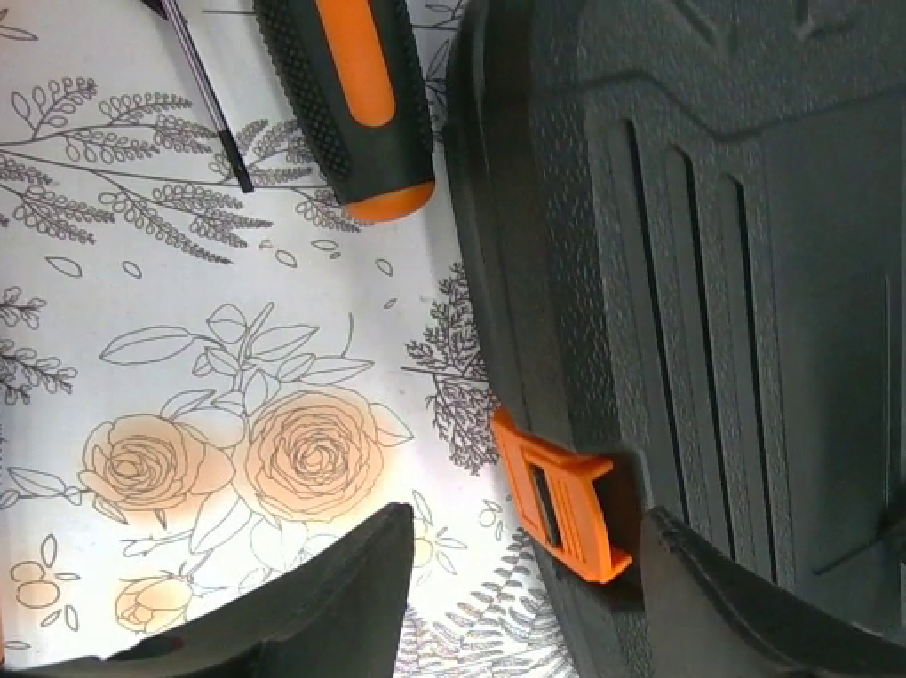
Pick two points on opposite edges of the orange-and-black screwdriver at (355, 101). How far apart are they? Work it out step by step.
Real size ≈ 2.8 cm
Edges: (297, 116), (423, 85)
Apparent size = √((423 - 297)² + (116 - 85)²) = 130 px
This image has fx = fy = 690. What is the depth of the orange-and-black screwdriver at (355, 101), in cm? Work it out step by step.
Depth = focal length × real size / apparent size = 690 × 2.8 / 130 = 14.9 cm
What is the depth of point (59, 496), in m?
0.17
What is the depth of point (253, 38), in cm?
15.5
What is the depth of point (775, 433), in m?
0.17
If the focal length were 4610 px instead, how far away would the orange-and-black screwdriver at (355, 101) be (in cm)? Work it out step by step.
Depth = focal length × real size / apparent size = 4610 × 2.8 / 130 = 99.3 cm
